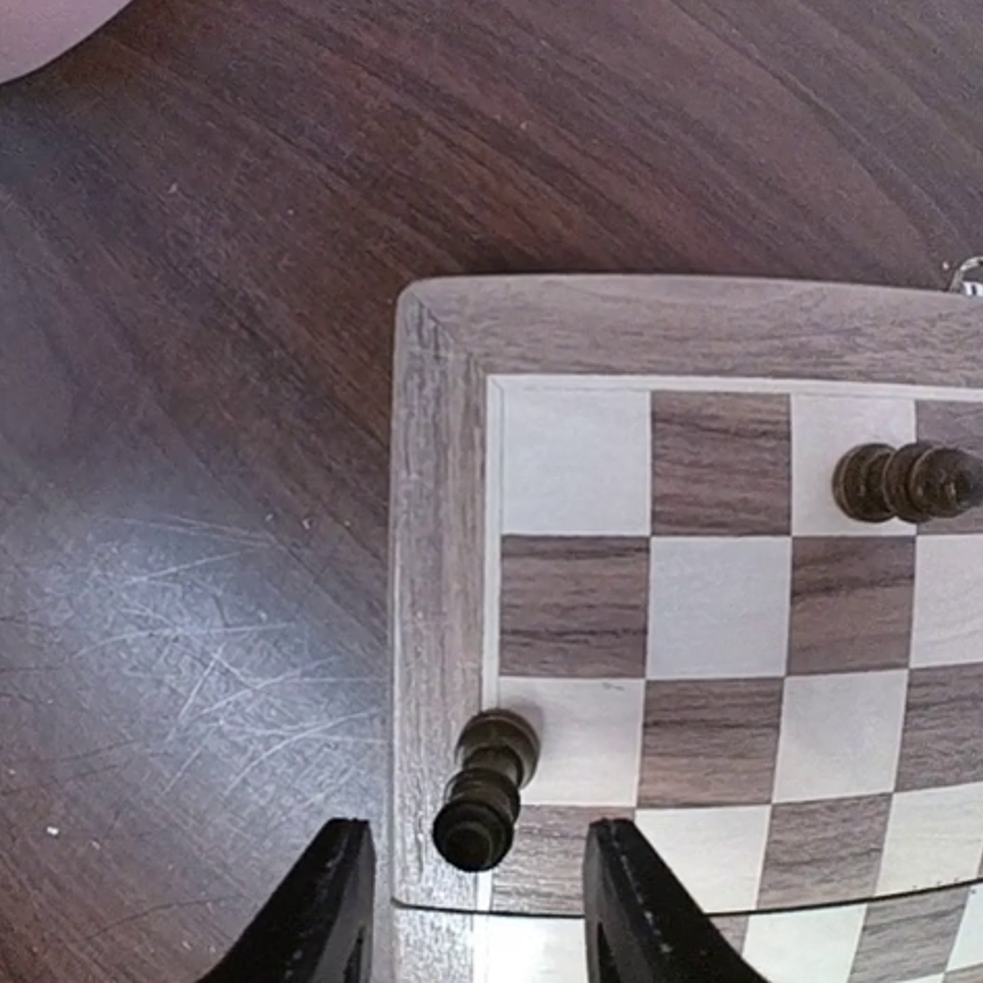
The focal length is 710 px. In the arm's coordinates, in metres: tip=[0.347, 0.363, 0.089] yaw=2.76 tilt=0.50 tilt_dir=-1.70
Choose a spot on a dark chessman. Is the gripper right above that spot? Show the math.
Dark chessman: at (484, 787)
Spot straight below the gripper: (481, 847)
Error right in the image ≈ 0.000 m
Error up in the image ≈ 0.006 m
Image right, in the arm's axes = (cos(yaw), sin(yaw)) = (cos(2.76), sin(2.76)) = (-0.928, 0.372)
Image up, in the arm's axes = (-sin(yaw), cos(yaw)) = (-0.372, -0.928)
Move = error right · image right + error up · image up = 0.000 · (-0.928, 0.372) + 0.006 · (-0.372, -0.928) = (-0.002, -0.006) m
Target = tip + move = (0.347, 0.363) + (-0.002, -0.006) = (0.345, 0.357) m
Length of the move = √((-0.002)² + (-0.006)²) = 0.006 m
Lined up (within 0.02 m)? 0.006 < 0.02, so yes
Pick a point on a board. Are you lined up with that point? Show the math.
Board: at (436, 507)
Spot straight below the gripper: (481, 847)
Error right in the image ≈ -0.015 m
Error up in the image ≈ 0.052 m
Image right, in the arm's axes = (cos(yaw), sin(yaw)) = (cos(2.76), sin(2.76)) = (-0.928, 0.372)
Image up, in the arm's axes = (-sin(yaw), cos(yaw)) = (-0.372, -0.928)
Move = error right · image right + error up · image up = -0.015 · (-0.928, 0.372) + 0.052 · (-0.372, -0.928) = (-0.005, -0.054) m
Target = tip + move = (0.347, 0.363) + (-0.005, -0.054) = (0.342, 0.309) m
Length of the move = √((-0.005)² + (-0.054)²) = 0.054 m
Lined up (within 0.02 m)? 0.054 ≥ 0.02, so no
